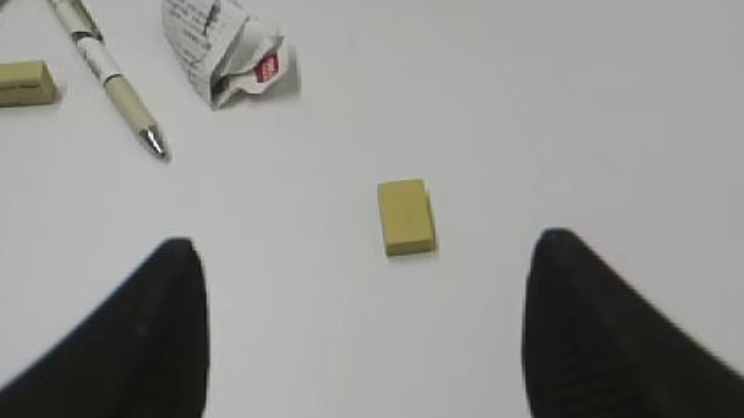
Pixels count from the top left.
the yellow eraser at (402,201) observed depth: 38 cm
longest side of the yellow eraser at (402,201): 3 cm
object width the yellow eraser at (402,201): 2 cm
